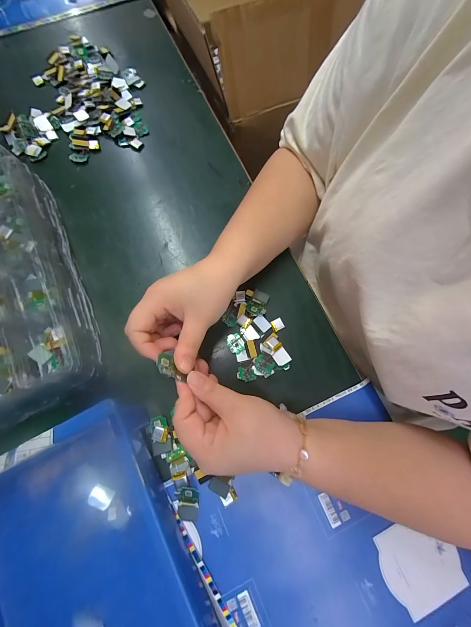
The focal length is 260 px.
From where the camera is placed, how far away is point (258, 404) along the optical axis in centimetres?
23.3

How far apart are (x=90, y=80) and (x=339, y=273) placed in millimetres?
524

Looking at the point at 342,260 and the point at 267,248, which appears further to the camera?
the point at 267,248

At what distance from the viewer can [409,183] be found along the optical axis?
7.37 inches

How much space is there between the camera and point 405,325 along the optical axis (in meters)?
0.213

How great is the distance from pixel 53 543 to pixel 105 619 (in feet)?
0.278

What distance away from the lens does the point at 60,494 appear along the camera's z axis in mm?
269

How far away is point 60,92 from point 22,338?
16.82 inches

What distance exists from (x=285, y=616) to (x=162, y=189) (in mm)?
527

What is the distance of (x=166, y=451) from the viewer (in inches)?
11.26

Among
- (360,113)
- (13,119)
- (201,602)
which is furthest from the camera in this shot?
(13,119)

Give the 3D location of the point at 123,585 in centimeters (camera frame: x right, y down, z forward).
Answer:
(-10.8, 26.4, 24.9)

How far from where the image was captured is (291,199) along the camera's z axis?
12.17 inches

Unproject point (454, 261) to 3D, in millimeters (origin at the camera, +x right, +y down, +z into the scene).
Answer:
(160, -38, 189)

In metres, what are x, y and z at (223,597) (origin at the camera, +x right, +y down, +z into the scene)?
(-0.012, 0.280, 0.253)

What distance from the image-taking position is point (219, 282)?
0.848 ft

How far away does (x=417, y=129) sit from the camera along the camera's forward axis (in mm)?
180

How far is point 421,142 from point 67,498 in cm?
44.5

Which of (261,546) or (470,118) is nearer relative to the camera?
(470,118)

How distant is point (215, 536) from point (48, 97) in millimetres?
688

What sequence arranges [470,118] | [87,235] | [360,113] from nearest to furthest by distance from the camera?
[470,118] < [360,113] < [87,235]

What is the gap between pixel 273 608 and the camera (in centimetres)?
25.5

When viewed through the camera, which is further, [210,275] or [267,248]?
[267,248]
